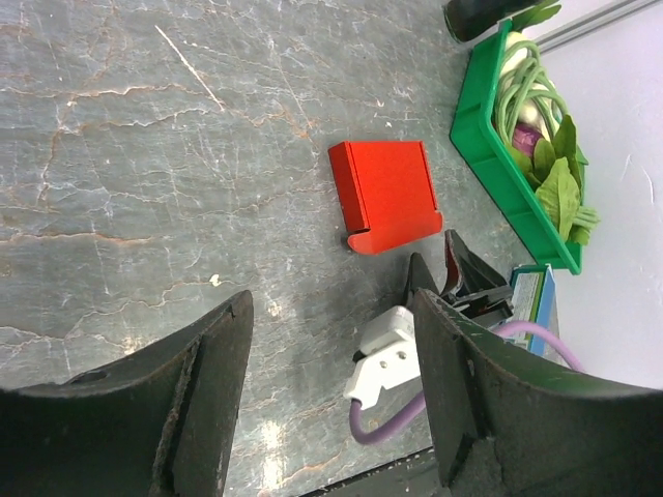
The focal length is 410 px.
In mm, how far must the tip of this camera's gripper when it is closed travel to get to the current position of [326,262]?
211

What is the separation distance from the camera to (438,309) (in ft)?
0.409

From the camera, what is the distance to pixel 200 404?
9.5cm

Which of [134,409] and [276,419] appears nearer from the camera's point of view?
[134,409]

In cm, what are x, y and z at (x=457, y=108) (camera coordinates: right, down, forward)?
(16.9, -20.0, 57.2)

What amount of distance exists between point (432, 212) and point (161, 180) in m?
0.287

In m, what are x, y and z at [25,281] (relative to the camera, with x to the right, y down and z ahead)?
(-0.162, 0.016, 0.208)

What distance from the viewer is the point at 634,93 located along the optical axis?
2.480 feet

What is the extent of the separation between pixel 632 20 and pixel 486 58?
1.400 feet

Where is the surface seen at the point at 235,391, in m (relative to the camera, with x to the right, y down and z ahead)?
(-0.032, 0.044, 0.126)

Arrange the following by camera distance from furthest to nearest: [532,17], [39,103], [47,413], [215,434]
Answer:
1. [532,17]
2. [39,103]
3. [215,434]
4. [47,413]

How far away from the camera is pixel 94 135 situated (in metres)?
0.241

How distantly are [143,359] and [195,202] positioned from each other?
21.0 cm

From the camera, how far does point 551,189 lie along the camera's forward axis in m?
0.564

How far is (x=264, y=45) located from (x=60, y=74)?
0.165 metres

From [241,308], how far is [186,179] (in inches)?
6.86

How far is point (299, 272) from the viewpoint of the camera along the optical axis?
0.337 metres

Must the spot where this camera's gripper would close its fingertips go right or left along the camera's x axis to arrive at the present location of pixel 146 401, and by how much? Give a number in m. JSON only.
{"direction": "left", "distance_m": 0.030}

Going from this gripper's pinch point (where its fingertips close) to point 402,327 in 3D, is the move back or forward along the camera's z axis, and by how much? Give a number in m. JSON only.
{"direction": "forward", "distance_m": 0.128}

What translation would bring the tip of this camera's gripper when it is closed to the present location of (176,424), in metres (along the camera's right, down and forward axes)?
(-0.030, 0.016, -0.068)

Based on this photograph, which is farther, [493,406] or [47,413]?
[493,406]

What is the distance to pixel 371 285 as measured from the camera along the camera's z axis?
0.399m

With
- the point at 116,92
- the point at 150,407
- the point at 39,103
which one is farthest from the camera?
the point at 116,92

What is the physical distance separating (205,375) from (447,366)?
0.061 metres

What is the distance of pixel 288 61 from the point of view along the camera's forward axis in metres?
0.360

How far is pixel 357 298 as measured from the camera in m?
0.383

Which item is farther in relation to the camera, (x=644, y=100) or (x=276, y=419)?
(x=644, y=100)
